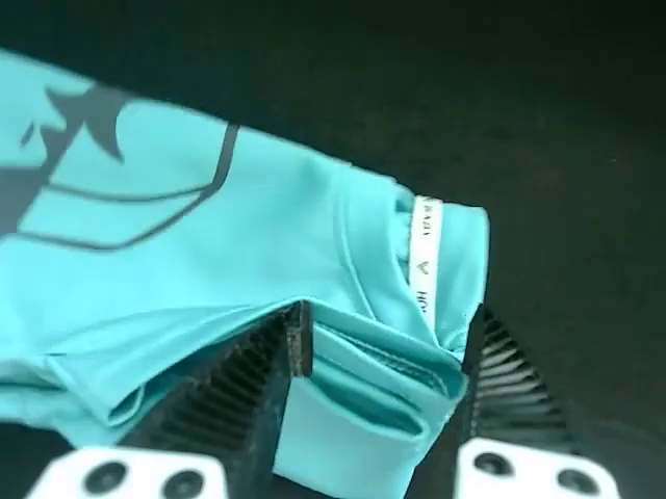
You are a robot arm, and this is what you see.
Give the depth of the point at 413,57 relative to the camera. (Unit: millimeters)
202 mm.
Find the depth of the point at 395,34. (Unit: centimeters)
20.0 cm.
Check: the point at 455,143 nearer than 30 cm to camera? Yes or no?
Yes.
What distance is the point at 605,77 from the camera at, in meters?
0.217 m.
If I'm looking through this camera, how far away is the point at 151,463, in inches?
2.9 in.
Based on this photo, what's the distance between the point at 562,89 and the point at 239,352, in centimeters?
19.0 cm.
